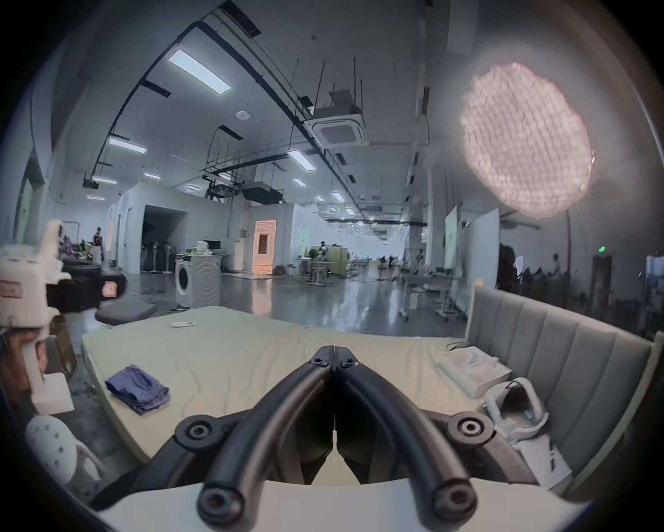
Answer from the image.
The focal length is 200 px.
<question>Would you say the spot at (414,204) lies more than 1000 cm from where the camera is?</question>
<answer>Nope.</answer>
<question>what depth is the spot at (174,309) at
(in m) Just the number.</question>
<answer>2.400</answer>
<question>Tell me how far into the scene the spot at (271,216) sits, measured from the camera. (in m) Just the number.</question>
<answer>7.233</answer>
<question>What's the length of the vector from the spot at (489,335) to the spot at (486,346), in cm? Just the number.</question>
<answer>6.0</answer>
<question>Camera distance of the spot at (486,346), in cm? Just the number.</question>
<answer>72.8</answer>
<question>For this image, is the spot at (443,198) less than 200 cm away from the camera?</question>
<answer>Nope.</answer>
